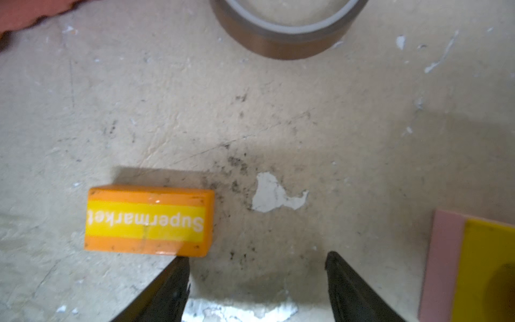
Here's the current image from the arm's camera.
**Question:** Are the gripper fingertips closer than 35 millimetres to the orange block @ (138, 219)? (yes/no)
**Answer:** No

